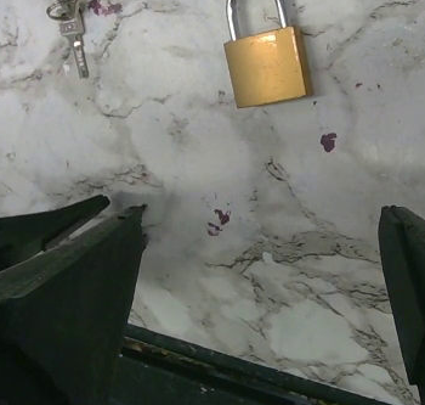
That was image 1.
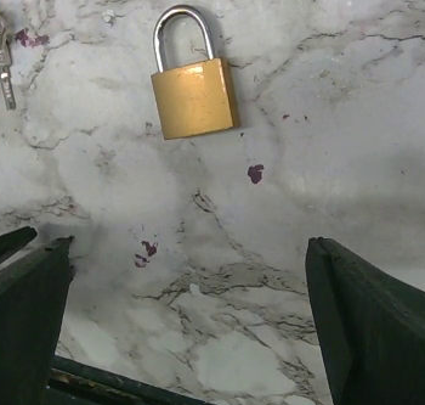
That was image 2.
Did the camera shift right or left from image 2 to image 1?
Left
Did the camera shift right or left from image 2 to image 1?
Left
